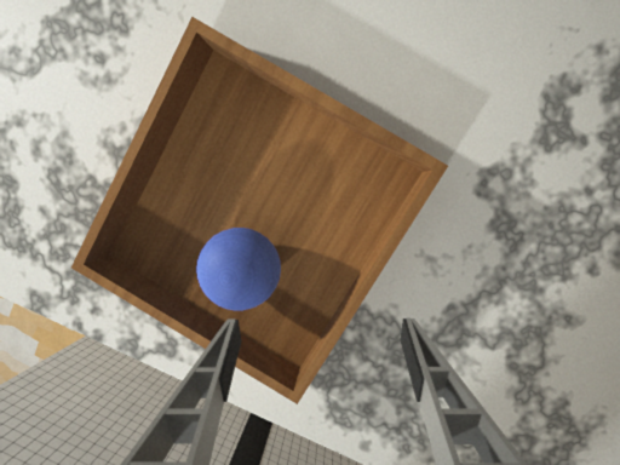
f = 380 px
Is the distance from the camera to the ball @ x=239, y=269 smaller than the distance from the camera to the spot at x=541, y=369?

yes

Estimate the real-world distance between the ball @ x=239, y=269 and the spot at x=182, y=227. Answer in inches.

~3 in

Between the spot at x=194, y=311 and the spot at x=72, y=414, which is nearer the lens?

The spot at x=194, y=311 sits closer.

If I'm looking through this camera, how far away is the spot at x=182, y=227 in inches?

Somewhere near 11 in.

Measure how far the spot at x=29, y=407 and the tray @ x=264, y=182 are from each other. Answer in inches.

Just about 26 in.

